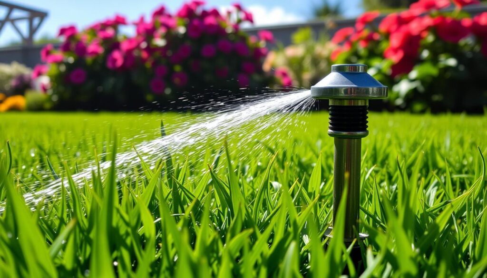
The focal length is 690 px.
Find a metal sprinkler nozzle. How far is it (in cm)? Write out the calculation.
Pixel: (347, 133)
Edges: (347, 64), (347, 241)
Apparent span = 241 − 64 = 177 px
Actual span ≈ 12.1 cm
Distance from the camera = focal length × actual span ÷ apparent span = 690 × 12.1 ÷ 177 = 47.2 cm
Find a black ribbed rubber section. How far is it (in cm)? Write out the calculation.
Pixel: (348, 118)
Edges: (329, 118), (367, 118)
Apparent span = 367 − 329 = 38 px
Actual span ≈ 2.6 cm
Distance from the camera = focal length × actual span ÷ apparent span = 690 × 2.6 ÷ 38 = 47.2 cm
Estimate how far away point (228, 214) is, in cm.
52.6
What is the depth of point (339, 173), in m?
0.487
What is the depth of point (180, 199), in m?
0.553
